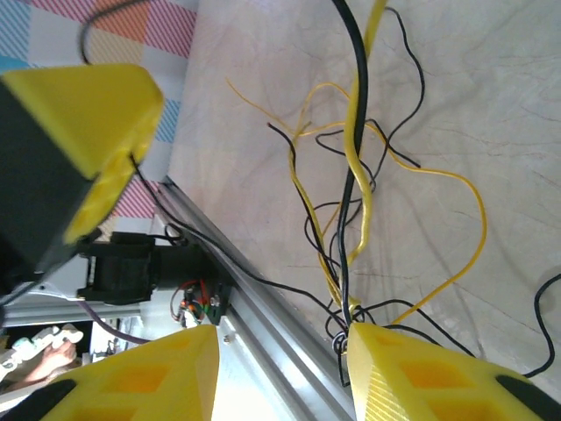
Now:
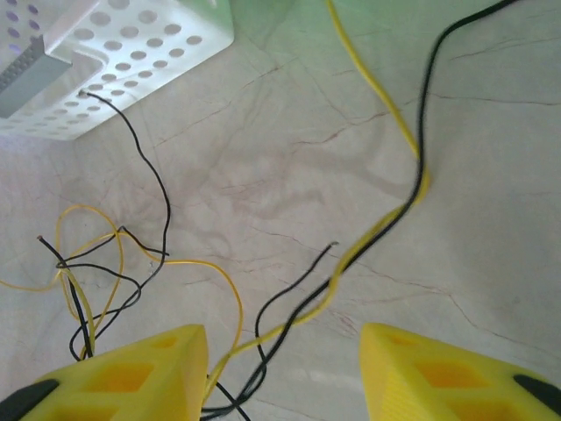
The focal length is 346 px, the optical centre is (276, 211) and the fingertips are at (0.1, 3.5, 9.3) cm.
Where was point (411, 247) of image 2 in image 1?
out of view
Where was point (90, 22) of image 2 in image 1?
out of view
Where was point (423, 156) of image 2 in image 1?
out of view
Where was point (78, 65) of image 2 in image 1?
out of view
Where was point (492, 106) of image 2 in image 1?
out of view
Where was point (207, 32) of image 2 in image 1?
out of view
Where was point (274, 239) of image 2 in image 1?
[548, 125]
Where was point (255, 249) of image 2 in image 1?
[515, 132]
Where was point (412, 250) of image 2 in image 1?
out of view
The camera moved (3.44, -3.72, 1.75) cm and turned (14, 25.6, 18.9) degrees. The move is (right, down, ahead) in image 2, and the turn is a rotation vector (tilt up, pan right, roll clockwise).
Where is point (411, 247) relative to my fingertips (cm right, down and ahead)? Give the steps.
Match in image 1: out of view, so can't triangulate
Estimated depth ≈ 15.1 cm
Right of the camera = (x - centre x) × depth / focal length = (411 - 276) × 15.1 / 346 = 5.9 cm
Down from the camera = (y - centre y) × depth / focal length = (247 - 211) × 15.1 / 346 = 1.6 cm
Offset = (right, down, depth) - fingertips = (5.9, 1.6, 15.1) - (0.1, 3.5, 9.3) = (5.8, -1.9, 5.8) cm
Between the fingers? no
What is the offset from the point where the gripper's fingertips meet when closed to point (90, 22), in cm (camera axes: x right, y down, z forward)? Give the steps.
Match in image 1: out of view, so can't triangulate
Estimated depth ≈ 15.2 cm
Right of the camera ≈ -8.3 cm
Down from the camera ≈ -8.4 cm
Offset = (right, down, depth) - fingertips = (-8.3, -8.4, 15.2) - (0.1, 3.5, 9.3) = (-8.4, -11.9, 5.9) cm
Between the fingers? no
